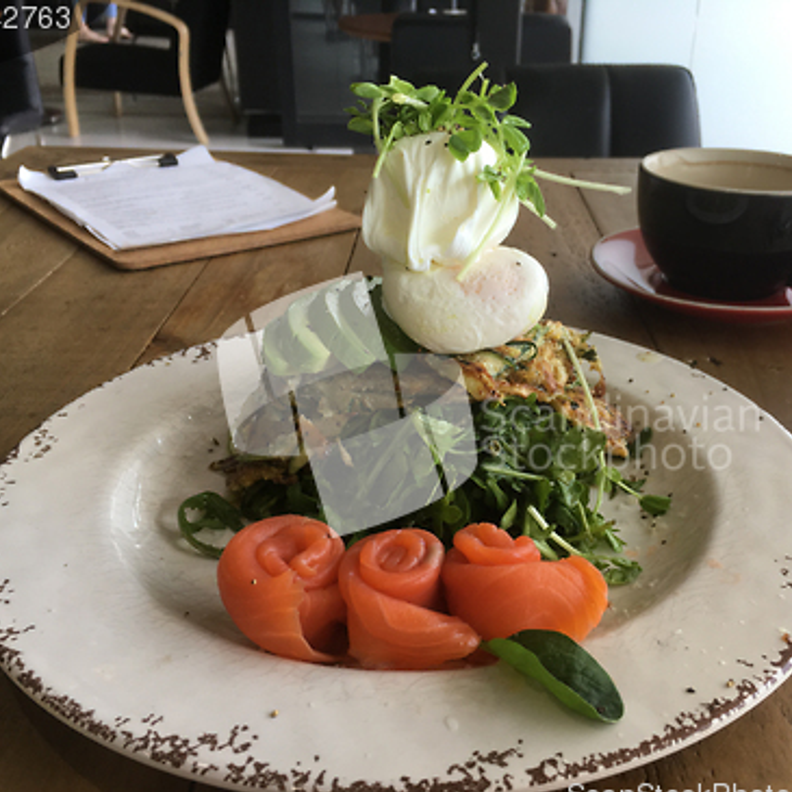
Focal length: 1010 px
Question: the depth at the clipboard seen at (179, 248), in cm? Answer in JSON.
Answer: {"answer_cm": 62.8}

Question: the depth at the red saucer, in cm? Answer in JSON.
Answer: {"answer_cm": 55.1}

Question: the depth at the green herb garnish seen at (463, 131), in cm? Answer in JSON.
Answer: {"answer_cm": 36.0}

